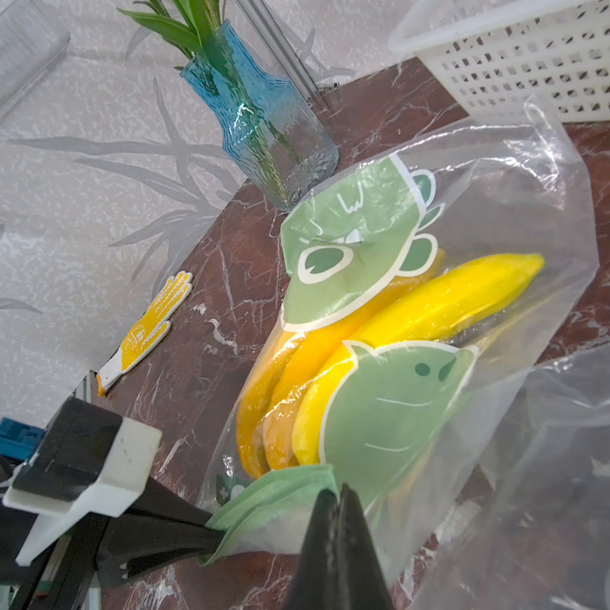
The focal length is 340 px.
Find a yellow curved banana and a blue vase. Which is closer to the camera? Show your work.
Yellow curved banana: pixel (479, 286), depth ≈ 19.4 cm
Blue vase: pixel (279, 145), depth ≈ 42.8 cm
Depths: 19.4 < 42.8
Closer to the camera: yellow curved banana
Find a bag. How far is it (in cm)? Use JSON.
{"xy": [438, 248], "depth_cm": 21.8}
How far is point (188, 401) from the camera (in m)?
0.397
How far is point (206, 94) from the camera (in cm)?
41.3
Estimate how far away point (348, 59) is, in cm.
65.3
